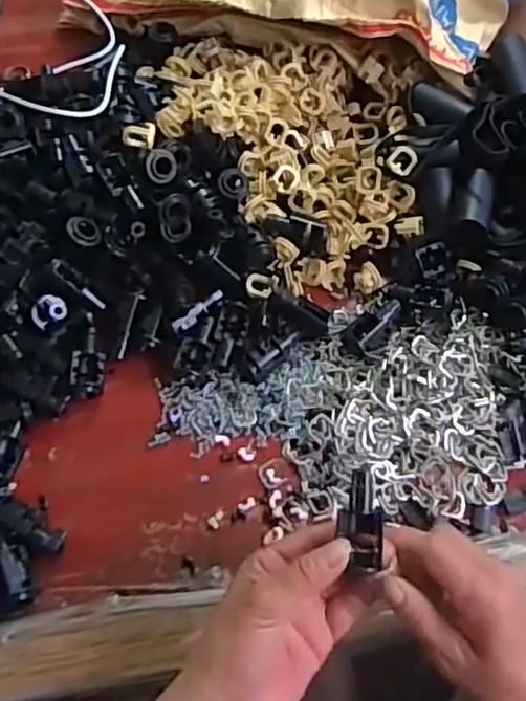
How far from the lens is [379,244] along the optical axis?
0.56 m

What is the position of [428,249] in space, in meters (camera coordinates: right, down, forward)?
(0.143, -0.088, 0.567)

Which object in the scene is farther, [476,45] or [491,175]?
[476,45]

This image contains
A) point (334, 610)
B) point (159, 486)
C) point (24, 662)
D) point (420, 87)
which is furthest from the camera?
point (420, 87)

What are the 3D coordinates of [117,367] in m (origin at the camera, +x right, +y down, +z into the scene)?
(-0.111, 0.010, 0.543)

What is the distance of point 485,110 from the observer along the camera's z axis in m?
0.53

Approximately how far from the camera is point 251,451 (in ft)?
1.68

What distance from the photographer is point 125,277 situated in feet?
1.85

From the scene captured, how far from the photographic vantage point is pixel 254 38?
65.3 centimetres

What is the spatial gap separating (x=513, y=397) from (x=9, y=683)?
38.0 centimetres

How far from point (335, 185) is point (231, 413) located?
0.23 metres

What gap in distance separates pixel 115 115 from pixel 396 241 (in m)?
0.27

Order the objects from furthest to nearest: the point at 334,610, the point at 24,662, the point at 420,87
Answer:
1. the point at 420,87
2. the point at 24,662
3. the point at 334,610

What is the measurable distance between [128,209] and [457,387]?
0.951ft

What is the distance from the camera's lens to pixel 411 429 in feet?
1.66

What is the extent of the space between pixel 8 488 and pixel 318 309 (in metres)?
0.25

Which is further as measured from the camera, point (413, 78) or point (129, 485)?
point (413, 78)

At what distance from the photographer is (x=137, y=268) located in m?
0.57

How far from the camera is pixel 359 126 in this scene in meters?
0.62

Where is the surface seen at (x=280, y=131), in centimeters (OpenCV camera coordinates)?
(1.6, -20.0, 59.6)

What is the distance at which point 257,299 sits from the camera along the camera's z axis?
540 mm

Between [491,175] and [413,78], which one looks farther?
[413,78]

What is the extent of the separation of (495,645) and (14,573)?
0.29m
